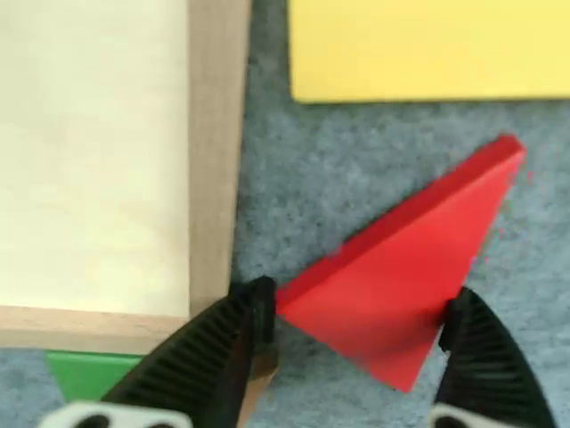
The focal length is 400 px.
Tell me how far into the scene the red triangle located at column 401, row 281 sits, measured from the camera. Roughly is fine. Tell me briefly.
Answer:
Somewhere near 10 centimeters.
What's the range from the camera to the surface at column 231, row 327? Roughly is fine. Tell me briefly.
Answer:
The depth is 10 centimeters.
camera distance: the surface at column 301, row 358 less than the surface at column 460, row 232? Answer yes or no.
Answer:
No
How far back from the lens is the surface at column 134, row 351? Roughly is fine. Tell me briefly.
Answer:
12 centimeters, roughly.
